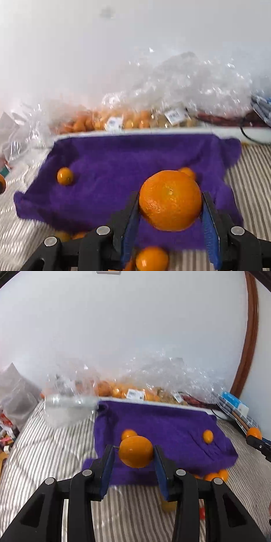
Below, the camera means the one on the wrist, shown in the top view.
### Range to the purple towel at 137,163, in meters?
It's roughly 0.335 meters from the lens.

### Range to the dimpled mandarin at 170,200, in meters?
It's roughly 0.096 meters from the lens.

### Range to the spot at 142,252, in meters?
It's roughly 0.164 meters from the lens.

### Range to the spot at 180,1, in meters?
It's roughly 0.366 meters from the lens.

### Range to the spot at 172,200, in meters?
It's roughly 0.095 meters from the lens.

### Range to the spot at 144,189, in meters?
It's roughly 0.109 meters from the lens.

